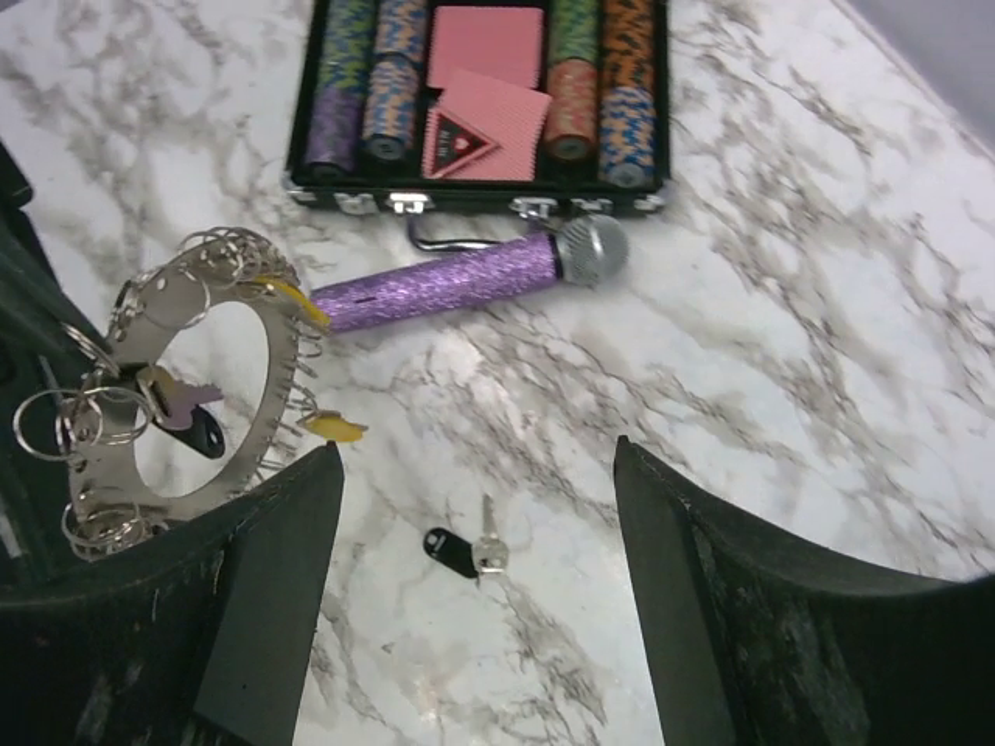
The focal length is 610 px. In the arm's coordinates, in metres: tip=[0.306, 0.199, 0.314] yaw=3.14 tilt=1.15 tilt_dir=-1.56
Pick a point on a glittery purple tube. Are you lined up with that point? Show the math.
Glittery purple tube: pixel (474, 278)
Where the gripper would land if it went straight down: (511, 516)
Error right in the picture ≈ -0.022 m
Error up in the picture ≈ 0.167 m
Picture right, in the arm's axes = (cos(yaw), sin(yaw)) = (cos(3.14), sin(3.14)) = (-1.000, 0.002)
Picture up, in the arm's axes = (-sin(yaw), cos(yaw)) = (-0.002, -1.000)
Move = error right × picture right + error up × picture up = -0.022 × (-1.000, 0.002) + 0.167 × (-0.002, -1.000) = (0.022, -0.167) m
Goal = tip + move = (0.306, 0.199) + (0.022, -0.167) = (0.328, 0.032) m
Length of the move = √(0.022² + (-0.167)²) = 0.168 m
Lined up (within 0.02 m)? 0.168 ≥ 0.02, so no
